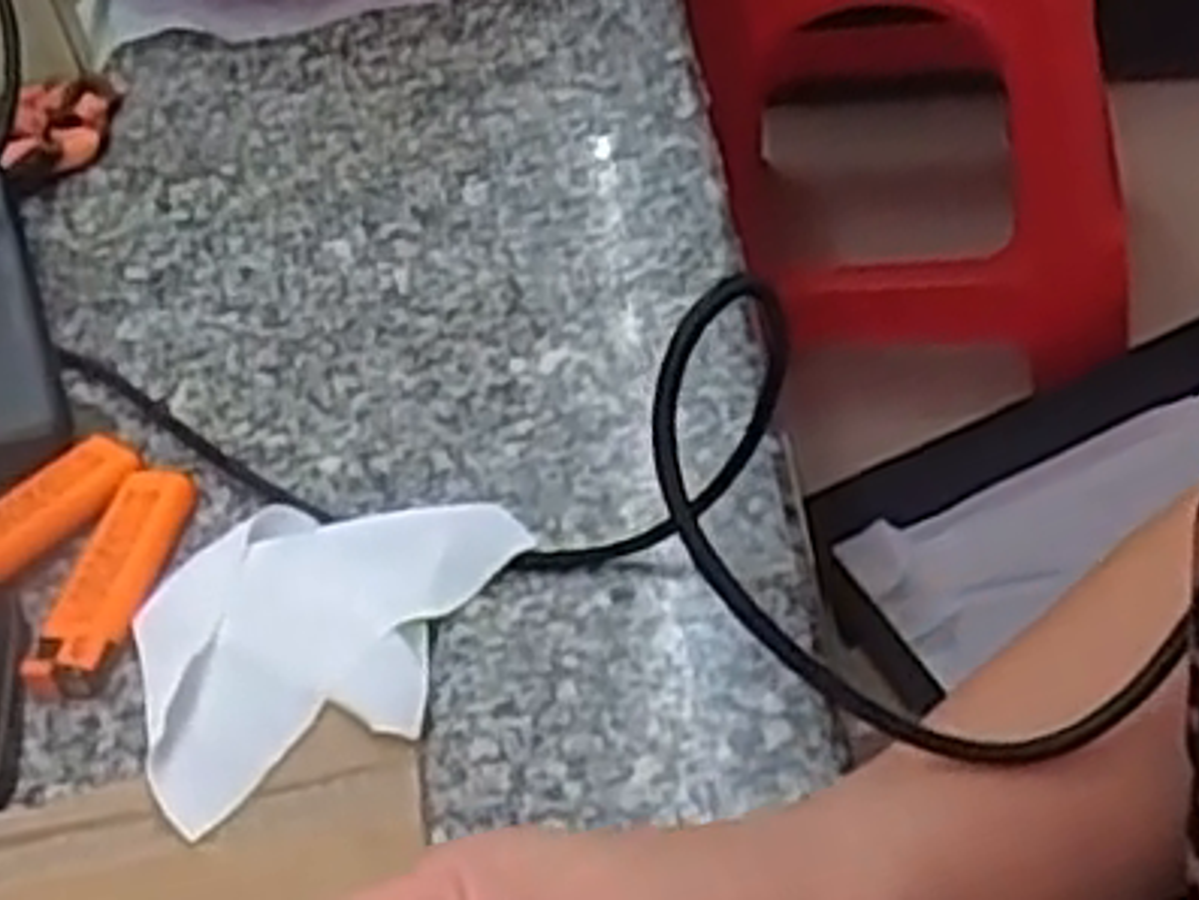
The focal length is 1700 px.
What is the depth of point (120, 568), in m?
0.508
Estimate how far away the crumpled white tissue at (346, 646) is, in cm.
48.6
